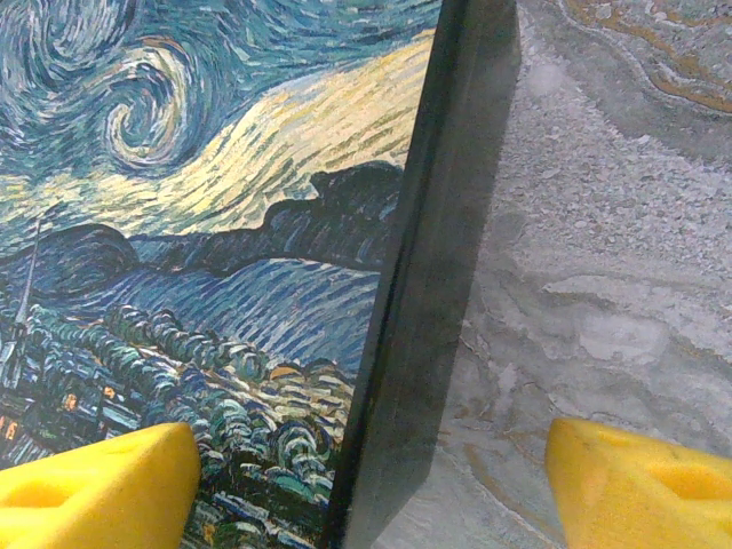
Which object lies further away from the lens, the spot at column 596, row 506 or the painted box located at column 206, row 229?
the painted box located at column 206, row 229
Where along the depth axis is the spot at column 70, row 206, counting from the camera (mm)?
116 millimetres
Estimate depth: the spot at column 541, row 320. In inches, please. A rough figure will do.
6 inches
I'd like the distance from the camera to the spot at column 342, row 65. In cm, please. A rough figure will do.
9 centimetres
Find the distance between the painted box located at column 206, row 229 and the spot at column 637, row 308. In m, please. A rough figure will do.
0.13 metres
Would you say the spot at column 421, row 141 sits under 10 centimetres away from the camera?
yes
